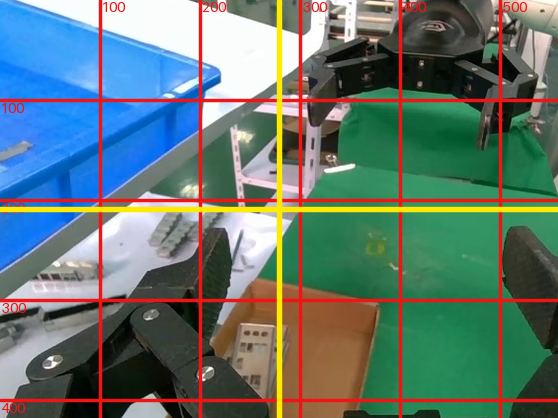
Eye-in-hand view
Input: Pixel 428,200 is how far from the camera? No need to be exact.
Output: The camera is 83 centimeters from pixel 428,200.
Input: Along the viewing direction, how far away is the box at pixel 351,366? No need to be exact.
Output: Roughly 53 centimeters.
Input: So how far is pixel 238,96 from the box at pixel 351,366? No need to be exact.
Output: Straight line: 37 centimeters.
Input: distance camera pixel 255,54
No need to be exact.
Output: Estimated at 71 centimeters.
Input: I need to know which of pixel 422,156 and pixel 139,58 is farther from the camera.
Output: It's pixel 422,156.
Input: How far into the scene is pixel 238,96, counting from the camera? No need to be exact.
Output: 56 centimeters or so.
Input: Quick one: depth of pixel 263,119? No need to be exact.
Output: It's about 288 centimeters away.
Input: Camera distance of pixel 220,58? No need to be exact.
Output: Pixel 220,58 sits about 68 centimeters away.
